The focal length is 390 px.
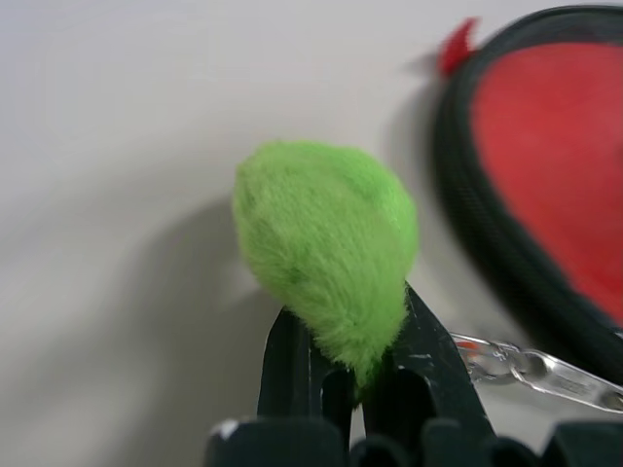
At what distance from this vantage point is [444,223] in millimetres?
124

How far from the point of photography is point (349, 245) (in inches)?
2.54

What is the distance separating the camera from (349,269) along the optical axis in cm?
6.3

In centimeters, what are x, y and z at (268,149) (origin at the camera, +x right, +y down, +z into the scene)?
(-1.0, -1.9, 8.4)

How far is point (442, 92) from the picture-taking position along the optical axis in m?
0.150

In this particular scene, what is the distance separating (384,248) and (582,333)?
0.072 m

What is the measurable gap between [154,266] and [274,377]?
0.060 metres

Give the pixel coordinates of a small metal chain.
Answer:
[531,370]

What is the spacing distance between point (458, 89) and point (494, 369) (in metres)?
0.095

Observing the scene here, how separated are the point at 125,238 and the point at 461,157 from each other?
0.104 m

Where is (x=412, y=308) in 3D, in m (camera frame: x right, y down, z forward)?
(0.018, 0.013, 0.071)

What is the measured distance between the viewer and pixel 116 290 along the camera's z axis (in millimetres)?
102

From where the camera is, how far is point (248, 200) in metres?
0.072

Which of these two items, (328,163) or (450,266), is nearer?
(328,163)

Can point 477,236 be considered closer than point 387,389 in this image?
No

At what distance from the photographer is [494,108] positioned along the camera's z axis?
135 millimetres

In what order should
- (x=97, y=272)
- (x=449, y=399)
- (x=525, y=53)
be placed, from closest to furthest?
(x=449, y=399)
(x=97, y=272)
(x=525, y=53)

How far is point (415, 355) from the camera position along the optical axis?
6.2 centimetres
